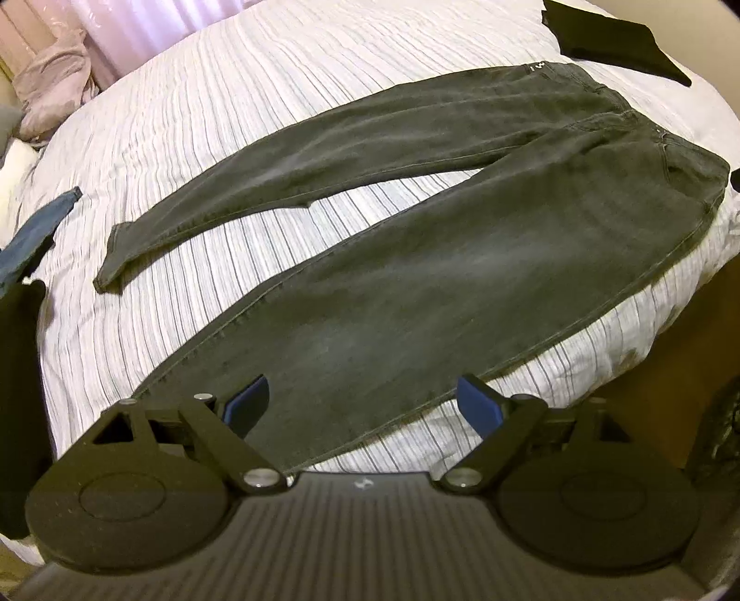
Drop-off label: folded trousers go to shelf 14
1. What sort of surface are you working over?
A bed with a striped cover
2. For this image, determine the depth of the dark grey jeans located at (416, 259). A rough figure will do.
Seen from the camera, the dark grey jeans located at (416, 259) lie at a depth of 33cm.
3. Report the depth value at the point at (607, 112). A rough figure will do.
The estimated depth of the point at (607, 112) from the camera is 35cm.
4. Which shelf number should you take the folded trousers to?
Shelf 14
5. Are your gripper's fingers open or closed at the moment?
Open
6. Give me the depth of the striped bed located at (194, 106). A rough figure will do.
The camera depth at the striped bed located at (194, 106) is 57cm.
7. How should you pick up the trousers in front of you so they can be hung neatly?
Pinch them firmly by the waistband
